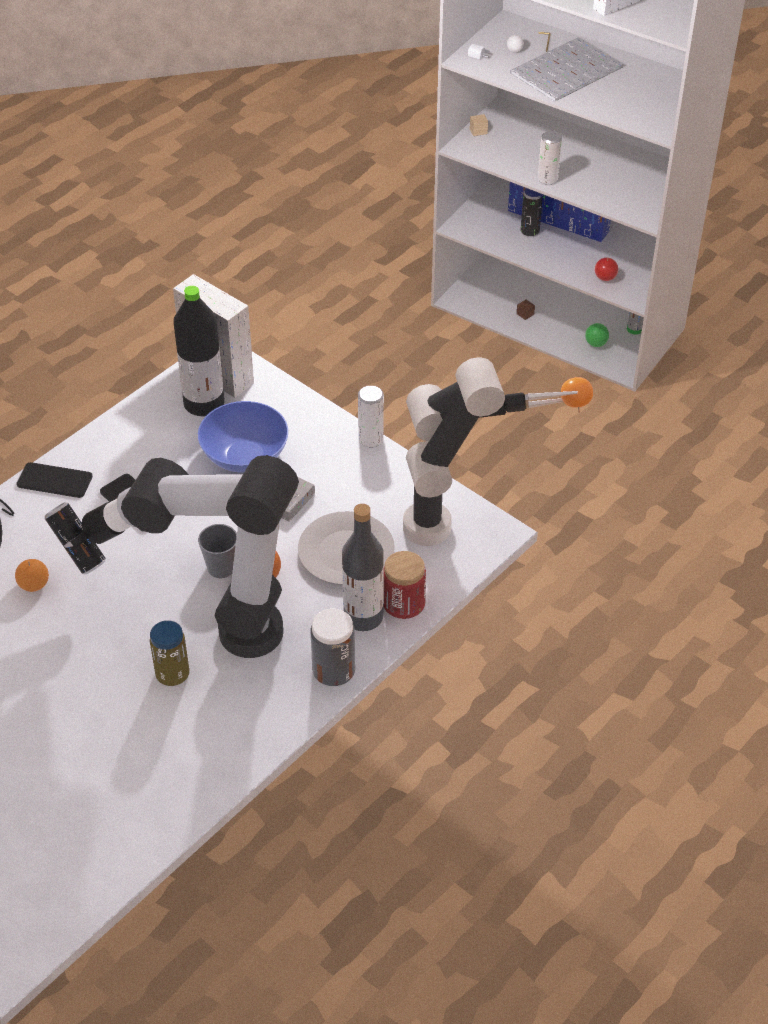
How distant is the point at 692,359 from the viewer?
4.573m

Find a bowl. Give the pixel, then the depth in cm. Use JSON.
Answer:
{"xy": [242, 434], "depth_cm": 342.4}

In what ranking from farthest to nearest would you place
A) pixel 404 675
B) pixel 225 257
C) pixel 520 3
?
pixel 225 257, pixel 520 3, pixel 404 675

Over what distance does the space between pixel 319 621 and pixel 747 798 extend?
1.230 m

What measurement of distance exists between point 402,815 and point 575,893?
41.2 cm

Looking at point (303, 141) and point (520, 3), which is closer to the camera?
point (520, 3)

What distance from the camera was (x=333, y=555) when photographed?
320.6 centimetres

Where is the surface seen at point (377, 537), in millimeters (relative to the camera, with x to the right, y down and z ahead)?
(-13, 51, 3230)

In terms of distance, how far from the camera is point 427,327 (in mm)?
4661

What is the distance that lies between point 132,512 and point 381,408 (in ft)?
2.181

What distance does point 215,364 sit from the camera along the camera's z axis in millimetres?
3387

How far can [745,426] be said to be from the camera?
4.394 meters

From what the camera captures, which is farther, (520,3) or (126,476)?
(520,3)

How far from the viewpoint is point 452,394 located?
300.8 centimetres

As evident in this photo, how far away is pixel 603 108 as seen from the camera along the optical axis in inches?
157.36

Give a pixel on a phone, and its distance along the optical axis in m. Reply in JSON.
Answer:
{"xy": [54, 480], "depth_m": 3.334}

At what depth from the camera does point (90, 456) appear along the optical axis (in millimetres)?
3392

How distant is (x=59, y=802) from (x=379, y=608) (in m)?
0.682

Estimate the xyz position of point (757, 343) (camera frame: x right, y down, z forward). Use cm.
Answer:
(105.8, -47.7, 461.8)
